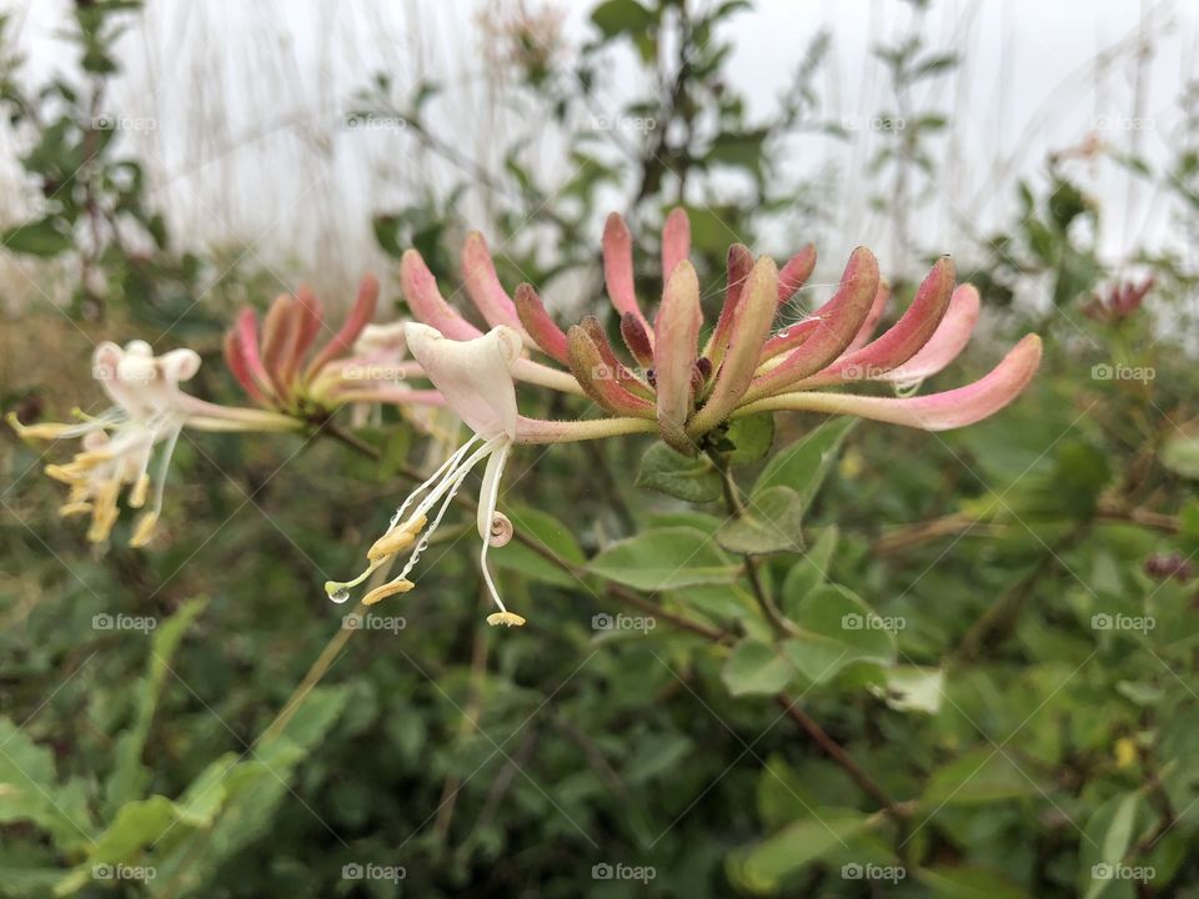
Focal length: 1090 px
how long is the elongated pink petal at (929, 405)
0.035 m.
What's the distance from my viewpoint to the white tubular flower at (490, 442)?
0.130 m.
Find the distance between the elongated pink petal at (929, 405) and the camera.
0.132 m.
